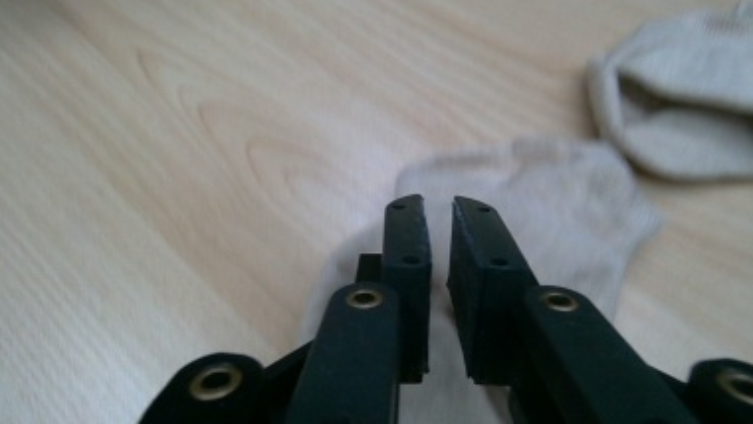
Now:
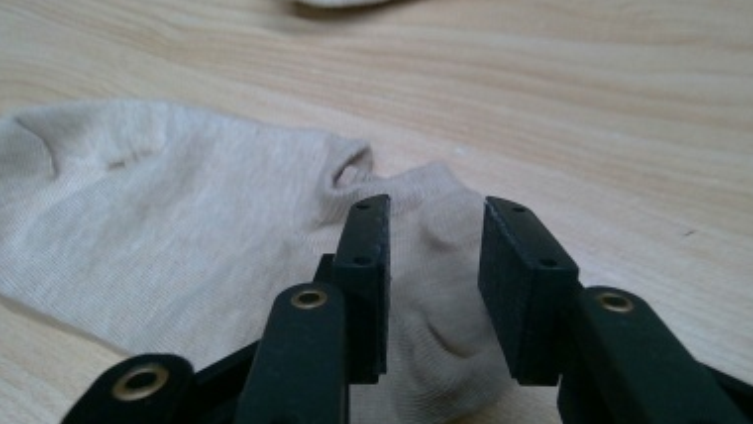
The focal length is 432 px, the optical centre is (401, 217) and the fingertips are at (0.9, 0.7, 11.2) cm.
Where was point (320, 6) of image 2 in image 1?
[657, 174]
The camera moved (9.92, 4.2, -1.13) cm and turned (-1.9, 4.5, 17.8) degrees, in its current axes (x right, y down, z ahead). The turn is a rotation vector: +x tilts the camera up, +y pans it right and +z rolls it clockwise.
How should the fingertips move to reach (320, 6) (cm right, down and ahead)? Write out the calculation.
In image 1: (657, 174)
Lens distortion: small
Corrected for the turn = (657, 174) rotated by (1.9, -4.5, -17.8) degrees = (589, 93)
Disparity in x = 589 - 320 = 269 px
Pixels from centre = 589 - 401 = 188 px
Depth = (focal length · move right - pixels from centre · move ahead) / disparity = (432 · 9.92 - 188 · (-1.13)) / 269 = (4285.44 - (-212.44)) / 269 = 4497.88 / 269 = 16.7 cm
Right of the camera = (x - centre x) · depth / focal length = (320 - 401) · 16.7 / 432 = -3.1 cm
Down from the camera = (y - centre y) · depth / focal length = (6 - 217) · 16.7 / 432 = -8.2 cm
From the fingertips = (right, down, depth) - fingertips = (-3.1, -8.2, 16.7) - (0.9, 0.7, 11.2) = (-4.0, -8.9, 5.5) cm
Between the fingers? no
